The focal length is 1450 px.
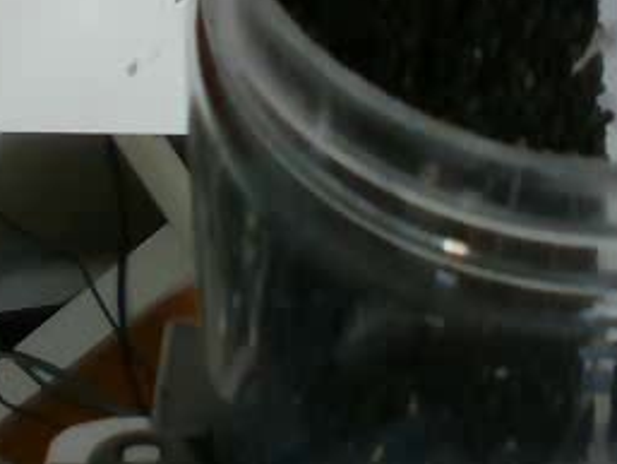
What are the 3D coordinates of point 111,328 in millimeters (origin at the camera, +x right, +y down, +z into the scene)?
(-176, 86, 1289)

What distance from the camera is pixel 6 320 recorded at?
5.244 feet

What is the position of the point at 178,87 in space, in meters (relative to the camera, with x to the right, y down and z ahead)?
(-0.057, -0.063, 0.634)

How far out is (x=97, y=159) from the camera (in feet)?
4.539

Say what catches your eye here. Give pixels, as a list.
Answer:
- jar [555,188]

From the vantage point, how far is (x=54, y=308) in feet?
5.432

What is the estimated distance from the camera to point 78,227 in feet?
4.929

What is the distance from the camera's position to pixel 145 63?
1.943 feet

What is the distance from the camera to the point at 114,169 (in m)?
1.381

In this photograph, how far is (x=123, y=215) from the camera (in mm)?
1353

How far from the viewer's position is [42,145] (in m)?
1.299
